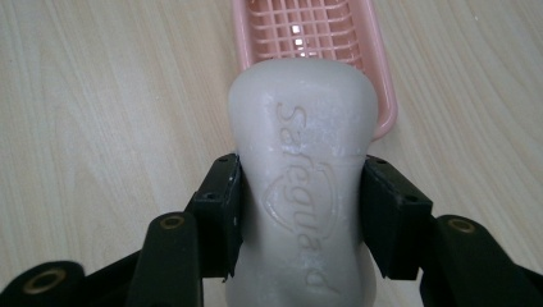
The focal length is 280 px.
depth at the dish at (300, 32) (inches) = 7.5
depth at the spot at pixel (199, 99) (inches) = 7.2
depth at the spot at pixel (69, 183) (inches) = 6.6
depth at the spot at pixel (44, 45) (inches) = 7.1
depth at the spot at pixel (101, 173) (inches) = 6.7
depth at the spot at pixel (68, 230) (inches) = 6.5
